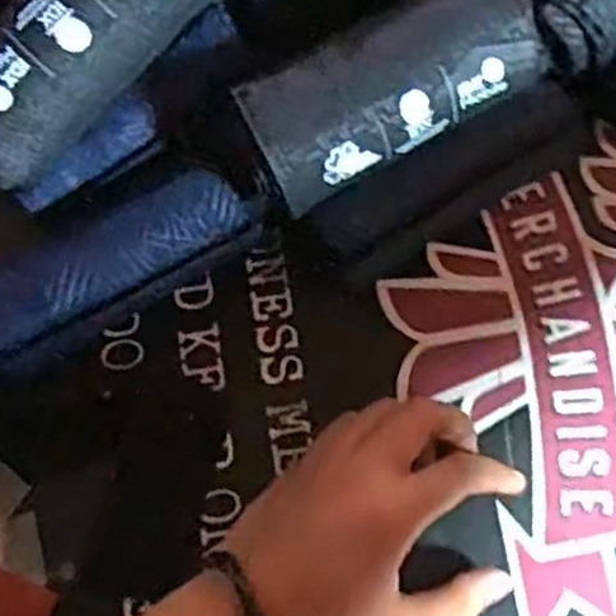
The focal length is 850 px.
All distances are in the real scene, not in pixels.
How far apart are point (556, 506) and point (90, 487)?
0.779 ft

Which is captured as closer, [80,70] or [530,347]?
[80,70]

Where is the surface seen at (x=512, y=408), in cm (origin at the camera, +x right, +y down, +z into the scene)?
(10.8, 5.3, 44.0)

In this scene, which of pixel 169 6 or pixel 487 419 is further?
pixel 487 419

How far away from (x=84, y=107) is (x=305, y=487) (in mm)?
203

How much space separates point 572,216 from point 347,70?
160 millimetres

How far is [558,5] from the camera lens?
399 mm

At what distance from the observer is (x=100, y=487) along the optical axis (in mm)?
454

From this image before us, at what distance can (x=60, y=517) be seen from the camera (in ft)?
1.481

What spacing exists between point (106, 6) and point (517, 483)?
0.296m

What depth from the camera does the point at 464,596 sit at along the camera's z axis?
39.8 centimetres

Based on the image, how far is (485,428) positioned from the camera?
0.439 m

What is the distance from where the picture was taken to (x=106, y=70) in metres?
0.402

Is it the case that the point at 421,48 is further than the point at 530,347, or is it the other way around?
the point at 530,347

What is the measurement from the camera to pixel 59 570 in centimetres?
44.6

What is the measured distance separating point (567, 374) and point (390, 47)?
192 mm

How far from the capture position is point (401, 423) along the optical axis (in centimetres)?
41.0

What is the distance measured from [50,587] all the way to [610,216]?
352mm

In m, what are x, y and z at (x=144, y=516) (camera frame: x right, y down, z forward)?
(-0.081, 0.105, 0.449)

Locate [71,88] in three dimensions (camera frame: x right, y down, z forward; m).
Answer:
(-0.105, -0.099, 0.399)

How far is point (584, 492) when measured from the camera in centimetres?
42.5
